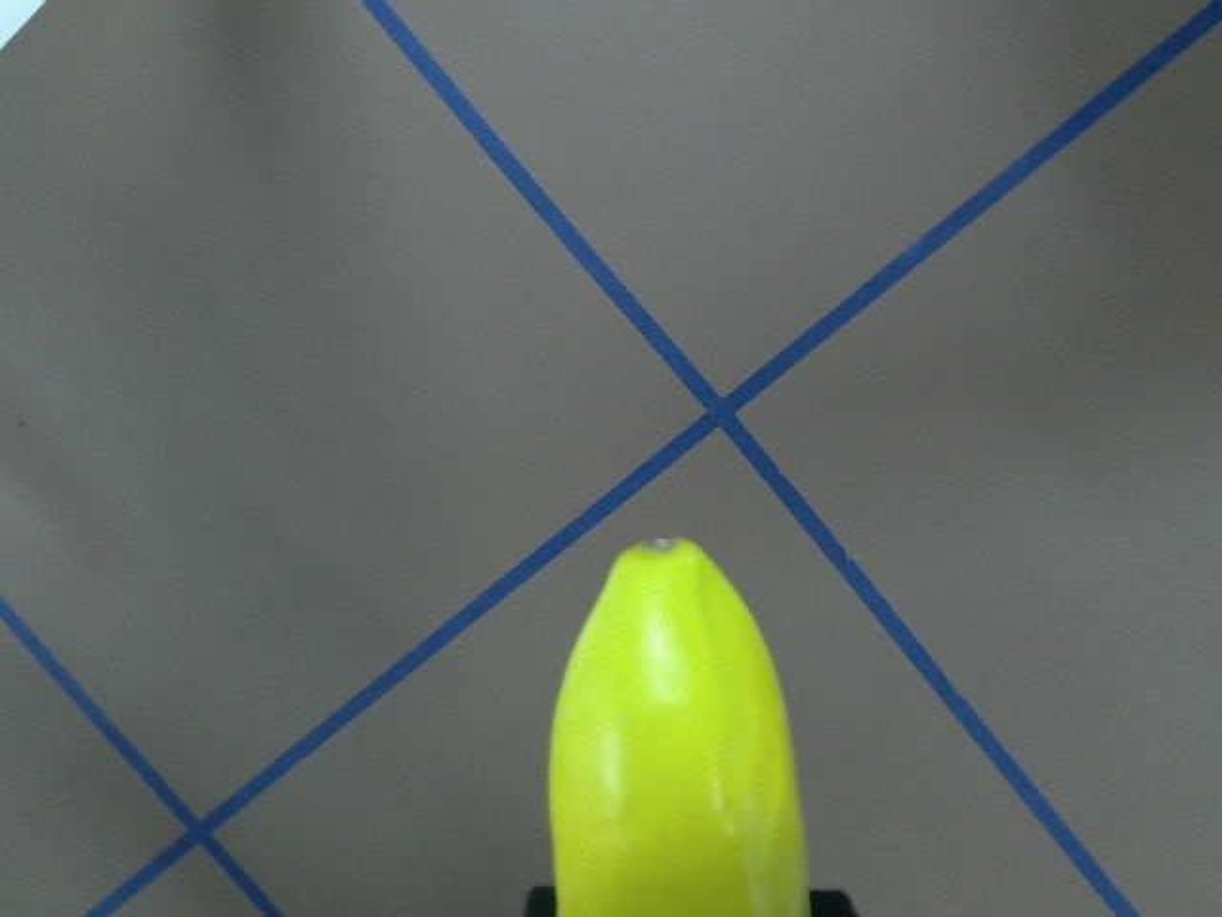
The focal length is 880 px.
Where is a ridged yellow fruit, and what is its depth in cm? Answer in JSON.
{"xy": [676, 810], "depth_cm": 12.7}
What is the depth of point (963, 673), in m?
0.47
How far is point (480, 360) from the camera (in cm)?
47.4
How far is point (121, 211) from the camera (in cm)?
48.0
